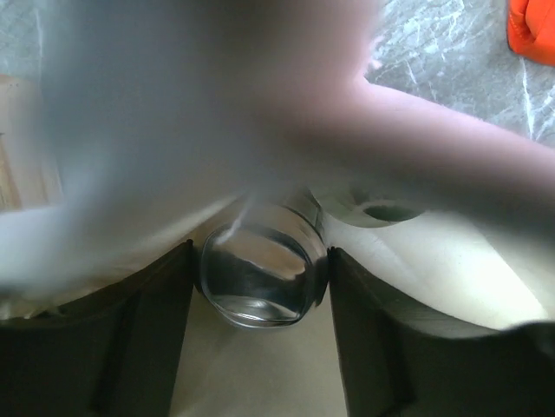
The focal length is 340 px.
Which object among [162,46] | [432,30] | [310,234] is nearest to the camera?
[310,234]

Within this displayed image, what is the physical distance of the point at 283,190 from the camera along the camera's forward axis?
0.916 ft

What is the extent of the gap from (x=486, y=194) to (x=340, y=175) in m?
0.111

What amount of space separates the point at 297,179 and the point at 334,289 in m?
0.170

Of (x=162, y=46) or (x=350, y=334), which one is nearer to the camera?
(x=350, y=334)

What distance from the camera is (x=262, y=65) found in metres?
0.267

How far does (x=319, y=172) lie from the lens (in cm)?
27.4

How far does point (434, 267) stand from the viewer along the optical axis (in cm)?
26.9

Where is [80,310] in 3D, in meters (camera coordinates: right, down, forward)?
(-0.044, 0.022, 0.076)

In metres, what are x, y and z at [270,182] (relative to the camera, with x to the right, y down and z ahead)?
(-0.004, -0.024, 0.281)

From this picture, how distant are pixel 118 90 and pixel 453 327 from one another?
0.970 ft

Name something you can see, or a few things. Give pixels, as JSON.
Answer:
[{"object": "clear glass bottle", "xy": [261, 274]}]

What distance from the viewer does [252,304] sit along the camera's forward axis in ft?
0.422

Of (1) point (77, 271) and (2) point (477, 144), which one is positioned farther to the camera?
(1) point (77, 271)

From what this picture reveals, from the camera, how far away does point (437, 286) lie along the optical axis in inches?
10.68

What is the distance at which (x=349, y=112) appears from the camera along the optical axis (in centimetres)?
26.3

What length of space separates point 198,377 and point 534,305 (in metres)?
0.290

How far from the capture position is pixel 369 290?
93 millimetres
